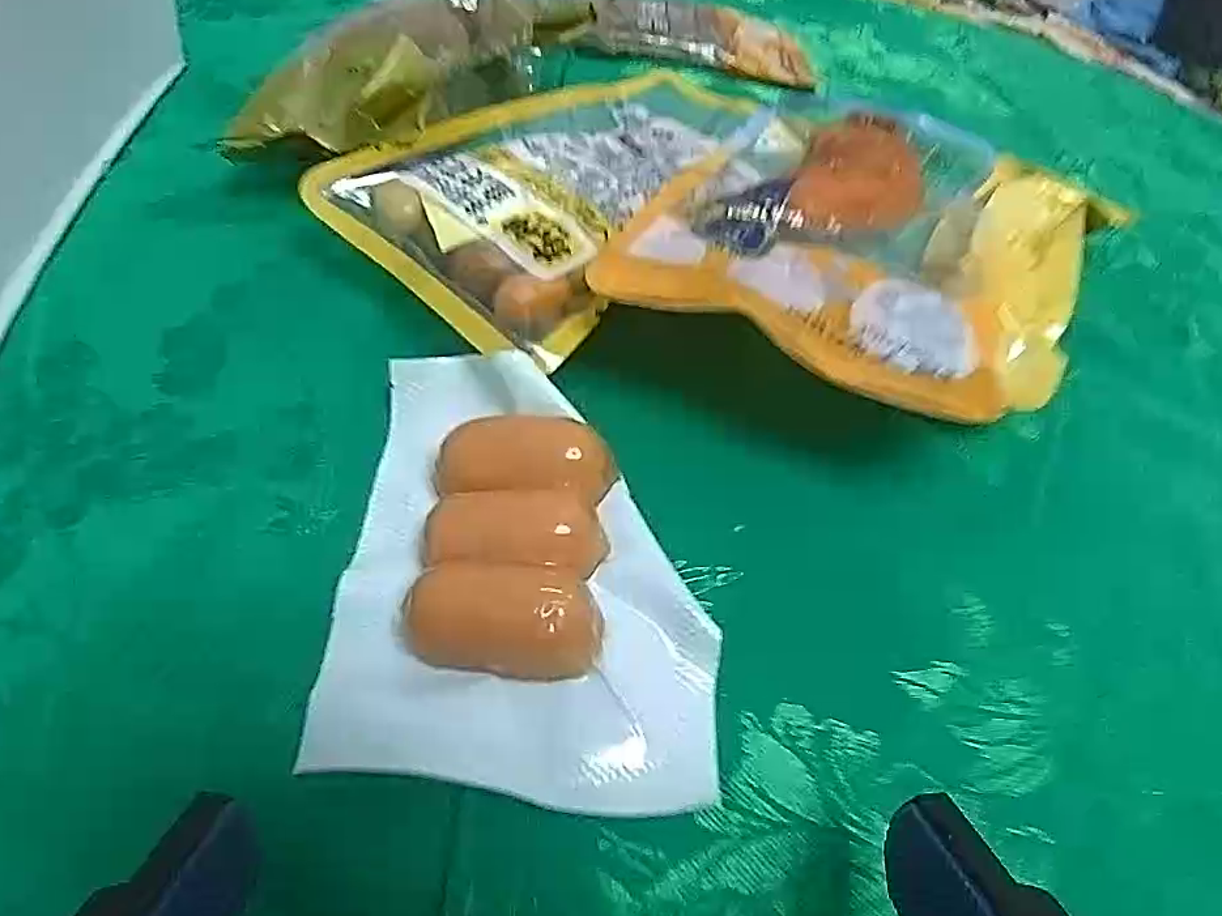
If the plastic bag located at (916, 264) were picked up and set down at the brown snack located at (516, 623), it would have traveled across the image to the left.
The brown snack located at (516, 623) is the target; the vertical direction the plastic bag located at (916, 264) needs to travel in the image is down.
